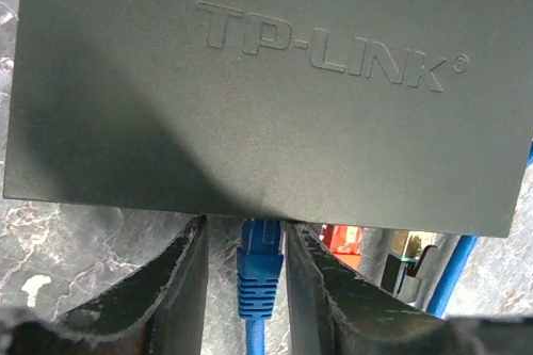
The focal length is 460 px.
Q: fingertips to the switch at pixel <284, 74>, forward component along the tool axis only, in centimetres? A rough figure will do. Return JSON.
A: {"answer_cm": 2}
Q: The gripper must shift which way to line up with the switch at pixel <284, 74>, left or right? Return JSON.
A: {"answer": "right"}
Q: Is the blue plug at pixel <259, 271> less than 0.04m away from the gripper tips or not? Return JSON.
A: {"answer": true}
